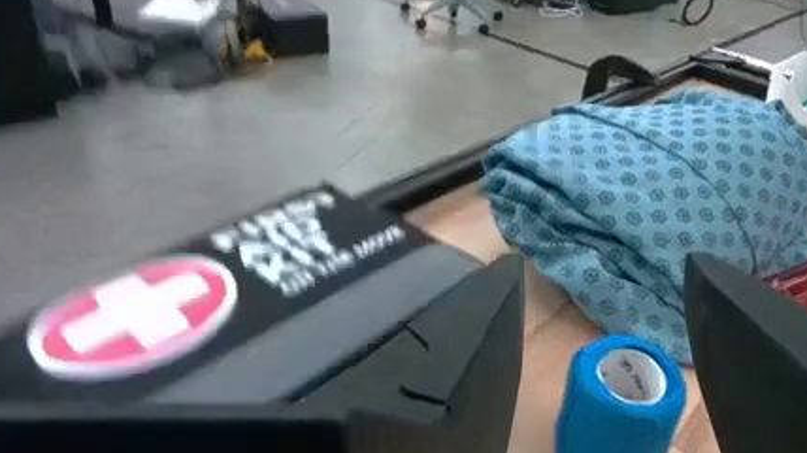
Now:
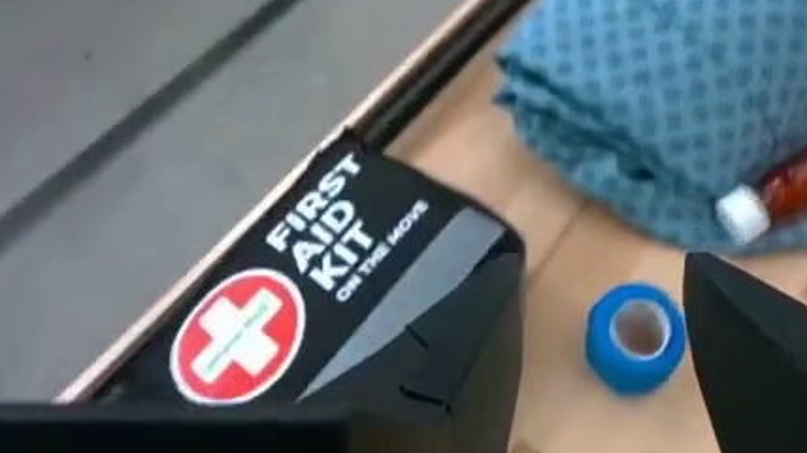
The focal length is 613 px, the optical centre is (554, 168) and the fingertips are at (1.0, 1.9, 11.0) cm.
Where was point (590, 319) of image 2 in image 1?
[574, 368]
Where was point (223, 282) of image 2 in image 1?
[142, 266]
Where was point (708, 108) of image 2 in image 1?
[690, 210]
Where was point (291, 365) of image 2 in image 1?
[204, 343]
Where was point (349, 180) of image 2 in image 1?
[320, 206]
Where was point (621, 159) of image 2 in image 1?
[602, 257]
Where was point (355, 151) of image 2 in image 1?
[329, 194]
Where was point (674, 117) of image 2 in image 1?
[658, 213]
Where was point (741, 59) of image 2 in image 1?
[720, 175]
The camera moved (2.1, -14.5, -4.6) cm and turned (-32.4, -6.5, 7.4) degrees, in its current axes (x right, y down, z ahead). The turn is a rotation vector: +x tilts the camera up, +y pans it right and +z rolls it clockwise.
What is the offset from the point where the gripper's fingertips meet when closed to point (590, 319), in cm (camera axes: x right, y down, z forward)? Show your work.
In image 1: (574, 368)
Lens distortion: small
Without the rotation = (574, 368) rotated by (32.4, 6.5, -7.4) degrees = (648, 3)
Disparity in y = 3 - 319 = -316 px
Pixels from centre = 3 - 168 = -165 px
Depth = (focal length · move down - pixels from centre · move ahead) / disparity = (613 · (-14.5) - (-165) · (-4.6)) / (-316) = (-8888.5 - 759) / (-316) = -9647.5 / (-316) = 30.5 cm
Right of the camera = (x - centre x) · depth / focal length = (590 - 554) · 30.5 / 613 = 1.8 cm
Down from the camera = (y - centre y) · depth / focal length = (319 - 168) · 30.5 / 613 = 7.5 cm
From the fingertips = (right, down, depth) - fingertips = (1.8, 7.5, 30.5) - (1.0, 1.9, 11.0) = (0.8, 5.6, 19.5) cm
Between the fingers? no
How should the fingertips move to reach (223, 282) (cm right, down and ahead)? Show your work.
In image 1: (142, 266)
Lens distortion: small
Without the rotation = (142, 266) rotated by (32.4, 6.5, -7.4) degrees = (213, -40)
Disparity in y = -40 - 282 = -322 px
Pixels from centre = -40 - 168 = -208 px
Depth = (focal length · move down - pixels from centre · move ahead) / disparity = (613 · (-14.5) - (-208) · (-4.6)) / (-322) = (-8888.5 - 956.8) / (-322) = -9845.3 / (-322) = 30.6 cm
Right of the camera ≈ -16.7 cm
Down from the camera ≈ 5.7 cm
From the fingertips = (right, down, depth) - fingertips = (-16.7, 5.7, 30.6) - (1.0, 1.9, 11.0) = (-17.7, 3.8, 19.6) cm
Between the fingers? no
